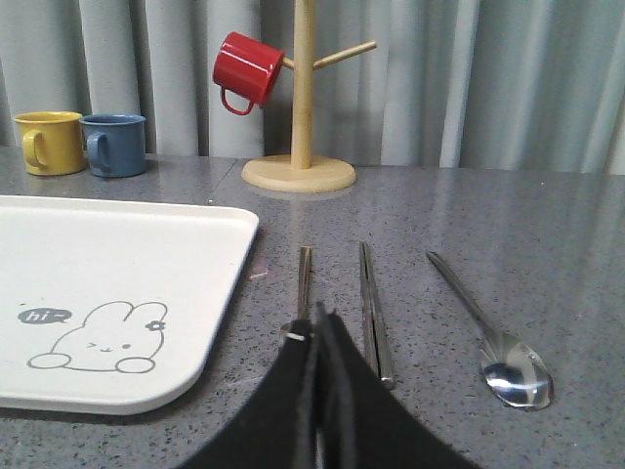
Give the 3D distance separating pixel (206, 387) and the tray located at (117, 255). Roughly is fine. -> It's about 180 millimeters.
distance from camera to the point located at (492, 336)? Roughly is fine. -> 301 millimeters from the camera.
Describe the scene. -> A white tray with a cartoon bunny drawing sits on a dark speckled surface beside some slender utensils. Behind them, a red mug hangs on a wooden stand, and a yellow mug and a blue mug stand to the left. Grey vertical folds or panels fill the background.
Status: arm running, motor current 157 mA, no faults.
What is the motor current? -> The motor current is 157 mA.
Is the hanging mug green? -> No, it's red.
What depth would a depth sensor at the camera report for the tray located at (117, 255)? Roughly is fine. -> About 386 millimeters from the camera.
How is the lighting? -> The scene is evenly lit, with soft reflections on the metal utensil.
